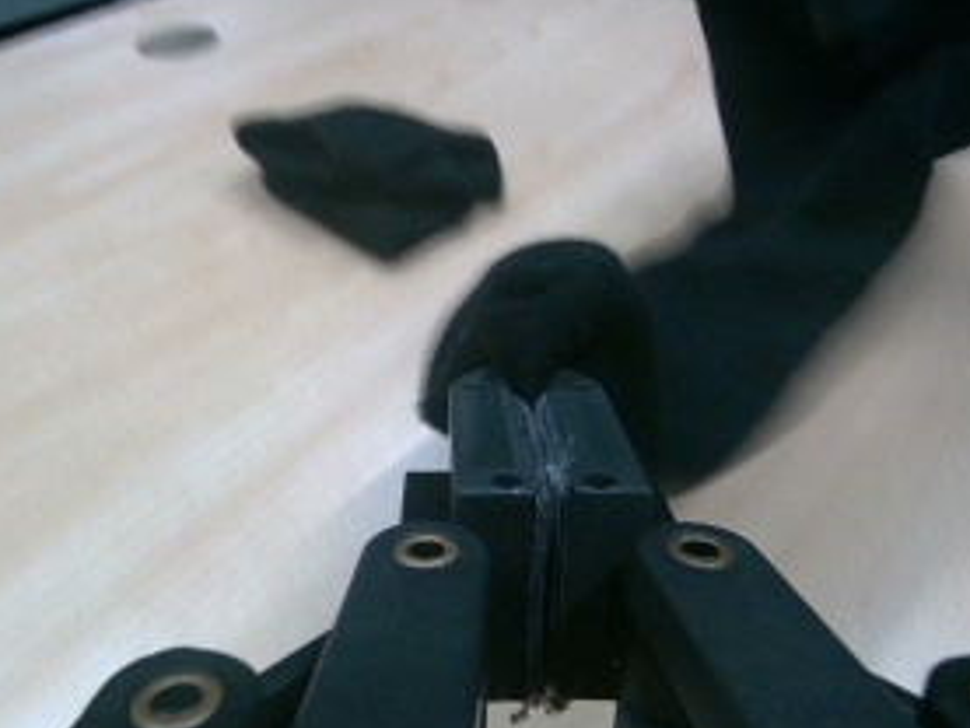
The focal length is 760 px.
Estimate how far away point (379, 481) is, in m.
0.225
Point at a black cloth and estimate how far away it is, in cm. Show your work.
Pixel: (372, 169)
Opposite edges: (238, 144), (471, 207)
Size in the image = √((471 − 238)² + (207 − 144)²) = 241 px
Real size ≈ 10.4 cm
Distance = focal length × real size ÷ size in the image = 760 × 10.4 ÷ 241 = 32.8 cm
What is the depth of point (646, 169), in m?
0.342
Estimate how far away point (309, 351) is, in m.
0.265
